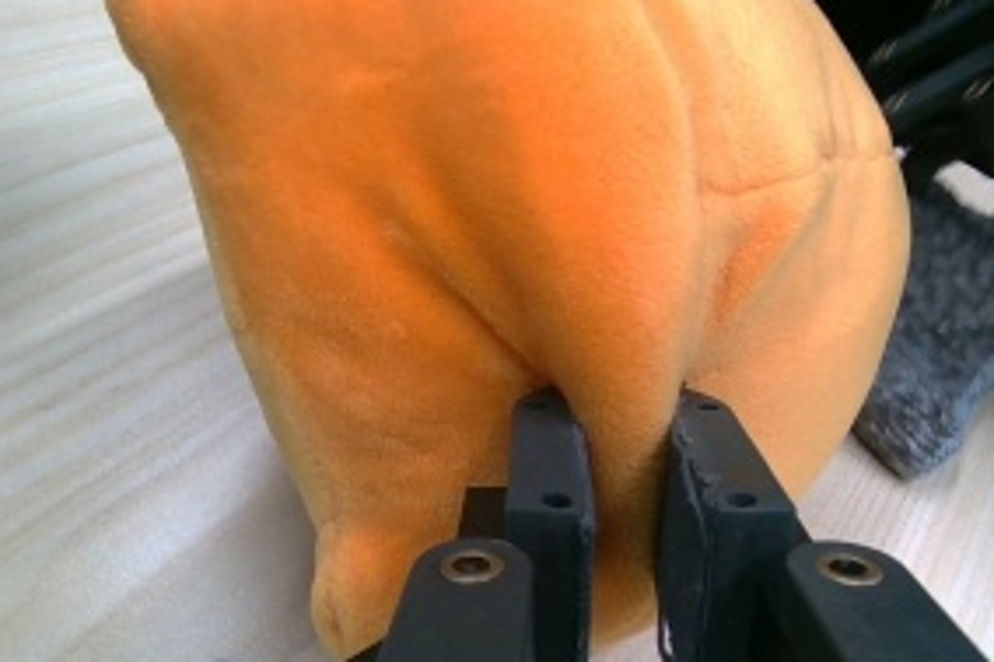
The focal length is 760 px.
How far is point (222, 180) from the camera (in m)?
0.087
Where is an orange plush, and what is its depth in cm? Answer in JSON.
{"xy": [540, 190], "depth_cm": 9.7}
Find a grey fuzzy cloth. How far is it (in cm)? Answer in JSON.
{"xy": [988, 288], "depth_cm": 20.0}
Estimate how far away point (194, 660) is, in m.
0.131
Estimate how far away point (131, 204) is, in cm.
19.8
